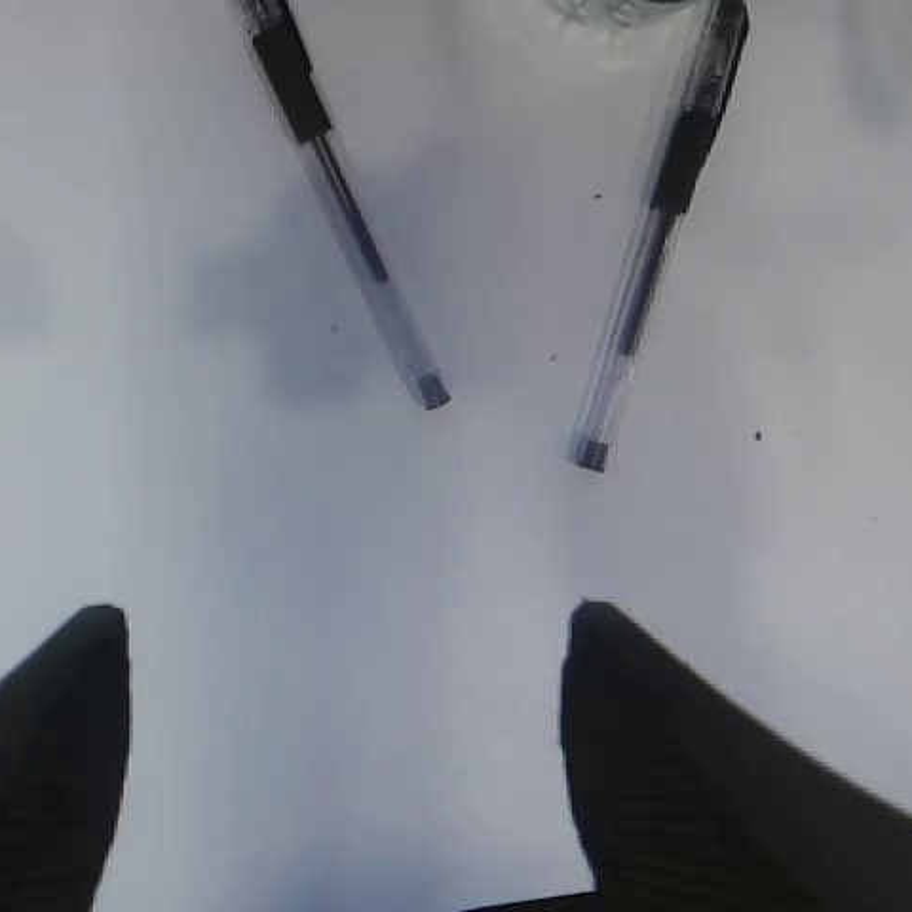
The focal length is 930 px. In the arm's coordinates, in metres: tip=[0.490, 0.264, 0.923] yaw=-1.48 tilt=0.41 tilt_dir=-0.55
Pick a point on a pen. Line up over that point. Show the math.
Pen: at (278, 42)
Where the gripper would land: (210, 514)
Error right in the image ≈ 0.018 m
Error up in the image ≈ 0.128 m
Image right, in the arm's axes = (cos(yaw), sin(yaw)) = (cos(-1.48), sin(-1.48)) = (0.091, -0.996)
Image up, in the arm's axes = (-sin(yaw), cos(yaw)) = (0.996, 0.091)
Move = error right · image right + error up · image up = 0.018 · (0.091, -0.996) + 0.128 · (0.996, 0.091) = (0.129, -0.006) m
Target = tip + move = (0.490, 0.264) + (0.129, -0.006) = (0.619, 0.258) m
Distance to move = √(0.129² + (-0.006)²) = 0.129 m
Lined up before moving (within 0.02 m)? 0.129 ≥ 0.02, so no
